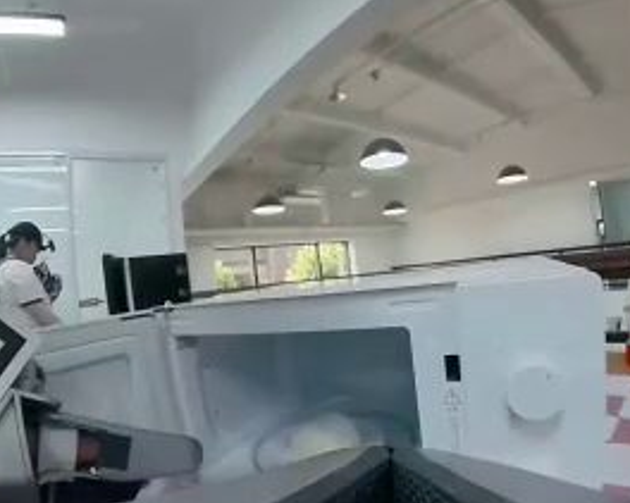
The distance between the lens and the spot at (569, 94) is 4068 mm.
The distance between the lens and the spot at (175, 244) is 3567 mm.
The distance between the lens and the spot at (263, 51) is 2217 mm.
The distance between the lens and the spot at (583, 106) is 4021 mm.
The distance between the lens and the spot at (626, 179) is 3730 mm.
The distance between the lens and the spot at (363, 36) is 1645 mm.
